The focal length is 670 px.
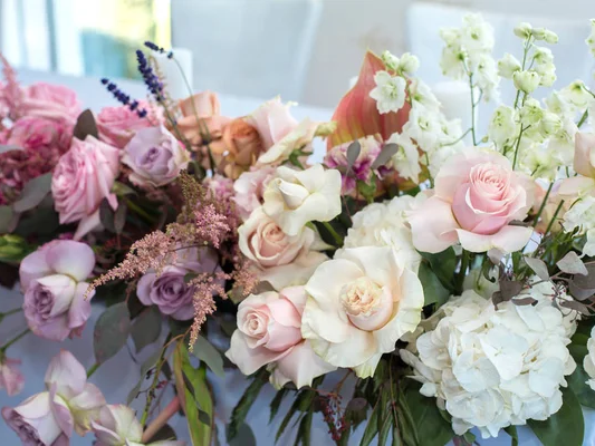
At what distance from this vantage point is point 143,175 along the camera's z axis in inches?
26.5

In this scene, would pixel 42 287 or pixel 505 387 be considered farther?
pixel 42 287

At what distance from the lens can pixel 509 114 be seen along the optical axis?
0.52 meters

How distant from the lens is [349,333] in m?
0.47

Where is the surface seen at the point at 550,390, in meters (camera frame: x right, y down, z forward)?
(0.17, 0.12, 0.46)

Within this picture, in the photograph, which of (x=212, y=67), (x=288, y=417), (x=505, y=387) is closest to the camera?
(x=505, y=387)

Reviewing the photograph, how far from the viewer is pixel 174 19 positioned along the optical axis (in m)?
2.02

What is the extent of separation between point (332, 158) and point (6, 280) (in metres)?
0.40

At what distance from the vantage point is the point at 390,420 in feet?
1.66

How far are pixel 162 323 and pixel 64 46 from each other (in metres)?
2.90

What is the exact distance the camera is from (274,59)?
80.0 inches

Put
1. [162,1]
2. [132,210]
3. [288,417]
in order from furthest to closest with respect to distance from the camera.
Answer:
[162,1], [132,210], [288,417]

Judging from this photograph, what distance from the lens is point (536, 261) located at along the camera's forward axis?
47 centimetres

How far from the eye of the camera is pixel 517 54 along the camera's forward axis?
5.63 feet

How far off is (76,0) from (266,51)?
1517mm

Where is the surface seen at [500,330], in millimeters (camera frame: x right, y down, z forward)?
(140, 74, 464)

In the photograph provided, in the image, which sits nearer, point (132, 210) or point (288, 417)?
point (288, 417)

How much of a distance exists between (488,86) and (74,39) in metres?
3.02

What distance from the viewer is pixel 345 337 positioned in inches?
18.6

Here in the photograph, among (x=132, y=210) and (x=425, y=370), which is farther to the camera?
(x=132, y=210)

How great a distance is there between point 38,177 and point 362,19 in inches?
93.3

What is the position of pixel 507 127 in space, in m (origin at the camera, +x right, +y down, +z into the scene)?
(0.16, -0.07, 0.53)

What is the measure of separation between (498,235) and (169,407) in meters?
0.34
